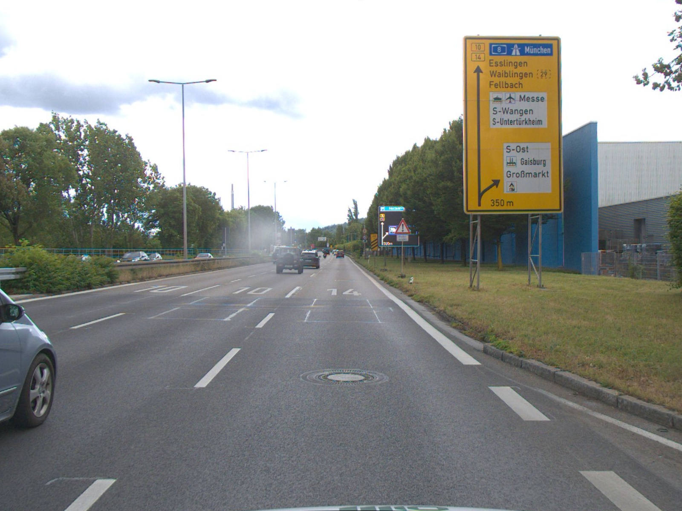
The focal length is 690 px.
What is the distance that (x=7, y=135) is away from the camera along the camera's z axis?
70.8m

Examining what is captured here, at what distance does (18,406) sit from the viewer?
5500 mm

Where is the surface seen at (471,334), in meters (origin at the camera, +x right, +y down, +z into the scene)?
(2.48, 1.43, 13.00)

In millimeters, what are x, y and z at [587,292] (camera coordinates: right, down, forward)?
(7207, 1029, 19997)

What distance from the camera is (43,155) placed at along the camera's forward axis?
7232 cm

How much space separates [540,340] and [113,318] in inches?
361

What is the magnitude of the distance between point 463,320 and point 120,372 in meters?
8.22

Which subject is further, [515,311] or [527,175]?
[527,175]

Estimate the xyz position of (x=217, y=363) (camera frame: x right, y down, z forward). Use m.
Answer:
(-1.65, 1.38, 9.23)

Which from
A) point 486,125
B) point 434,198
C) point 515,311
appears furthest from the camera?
point 434,198

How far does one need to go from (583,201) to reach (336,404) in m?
39.3

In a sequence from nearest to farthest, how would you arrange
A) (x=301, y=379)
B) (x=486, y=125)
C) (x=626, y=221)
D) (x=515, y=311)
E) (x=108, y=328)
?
1. (x=301, y=379)
2. (x=108, y=328)
3. (x=515, y=311)
4. (x=486, y=125)
5. (x=626, y=221)

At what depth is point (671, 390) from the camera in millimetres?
6625

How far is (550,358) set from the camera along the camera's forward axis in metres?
8.65

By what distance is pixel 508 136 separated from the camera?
73.3 feet

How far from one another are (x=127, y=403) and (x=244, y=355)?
3.26 meters

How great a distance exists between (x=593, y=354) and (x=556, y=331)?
7.17 feet

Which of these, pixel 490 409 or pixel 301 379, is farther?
pixel 301 379

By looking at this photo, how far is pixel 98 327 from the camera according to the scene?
13173 millimetres

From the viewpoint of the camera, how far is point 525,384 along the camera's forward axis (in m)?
7.85

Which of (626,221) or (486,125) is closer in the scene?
(486,125)

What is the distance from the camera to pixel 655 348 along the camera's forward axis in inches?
341

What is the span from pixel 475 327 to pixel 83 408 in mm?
8523
